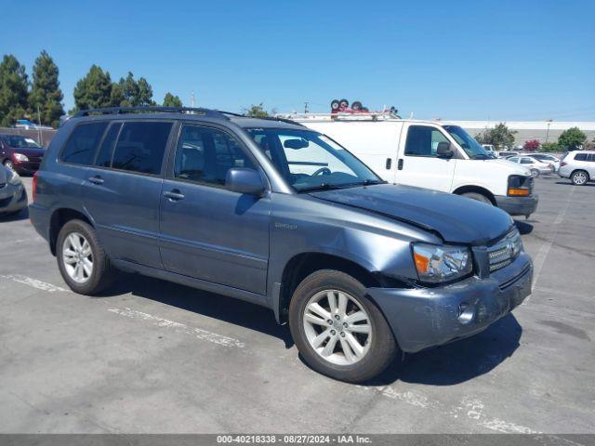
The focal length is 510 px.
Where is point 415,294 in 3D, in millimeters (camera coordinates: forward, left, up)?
(3240, -743, -449)

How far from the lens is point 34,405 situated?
3254 mm

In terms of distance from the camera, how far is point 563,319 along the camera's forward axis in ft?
16.5

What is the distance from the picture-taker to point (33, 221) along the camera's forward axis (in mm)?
5715

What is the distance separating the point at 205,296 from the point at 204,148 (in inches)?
69.9

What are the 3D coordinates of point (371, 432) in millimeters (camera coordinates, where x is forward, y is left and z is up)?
(3033, -437, -1240)

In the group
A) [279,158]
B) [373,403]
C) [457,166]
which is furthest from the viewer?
[457,166]

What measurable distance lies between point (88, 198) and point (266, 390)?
280 centimetres

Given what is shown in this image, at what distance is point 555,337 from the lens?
14.9ft

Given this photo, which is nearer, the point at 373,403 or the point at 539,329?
the point at 373,403

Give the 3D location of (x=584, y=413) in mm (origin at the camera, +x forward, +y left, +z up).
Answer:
(3262, -1824, -1209)

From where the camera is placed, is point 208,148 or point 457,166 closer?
point 208,148

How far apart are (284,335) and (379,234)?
1.55 m

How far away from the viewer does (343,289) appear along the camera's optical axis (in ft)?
11.5

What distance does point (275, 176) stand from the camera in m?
4.00

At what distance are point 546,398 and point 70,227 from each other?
181 inches

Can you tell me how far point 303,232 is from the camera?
3.67 metres

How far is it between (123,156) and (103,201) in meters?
0.47

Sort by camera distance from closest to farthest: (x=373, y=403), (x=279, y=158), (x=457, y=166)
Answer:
1. (x=373, y=403)
2. (x=279, y=158)
3. (x=457, y=166)

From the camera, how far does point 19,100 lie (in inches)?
1925

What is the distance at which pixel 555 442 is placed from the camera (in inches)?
116

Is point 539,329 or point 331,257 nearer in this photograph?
point 331,257

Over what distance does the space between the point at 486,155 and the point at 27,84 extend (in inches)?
2040
